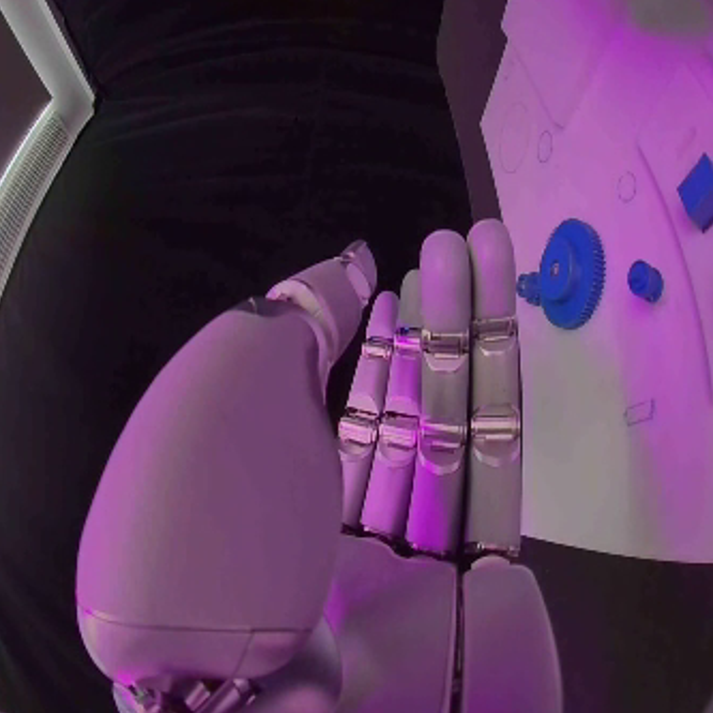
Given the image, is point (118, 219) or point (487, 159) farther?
point (118, 219)

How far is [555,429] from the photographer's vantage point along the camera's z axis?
7.51 inches

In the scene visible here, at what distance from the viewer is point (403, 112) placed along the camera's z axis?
815 millimetres

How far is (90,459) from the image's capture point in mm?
513

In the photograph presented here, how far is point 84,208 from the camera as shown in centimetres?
73.0

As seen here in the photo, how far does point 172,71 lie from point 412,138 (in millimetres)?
1099

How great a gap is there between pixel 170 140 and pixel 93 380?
0.734 m

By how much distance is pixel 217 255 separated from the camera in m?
0.686

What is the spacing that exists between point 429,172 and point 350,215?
0.263m

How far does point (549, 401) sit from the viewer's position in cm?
20.3

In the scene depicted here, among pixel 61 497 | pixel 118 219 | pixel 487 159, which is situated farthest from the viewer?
pixel 118 219

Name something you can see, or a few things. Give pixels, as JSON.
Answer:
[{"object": "gear", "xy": [572, 272]}]

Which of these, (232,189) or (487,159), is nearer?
(487,159)

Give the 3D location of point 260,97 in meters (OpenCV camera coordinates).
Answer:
(-0.307, -0.738, 0.829)

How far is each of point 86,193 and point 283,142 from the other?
0.836 meters

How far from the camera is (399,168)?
76.2 cm

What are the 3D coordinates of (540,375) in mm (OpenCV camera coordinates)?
(152, 12, 216)

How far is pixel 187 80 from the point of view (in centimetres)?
86.7
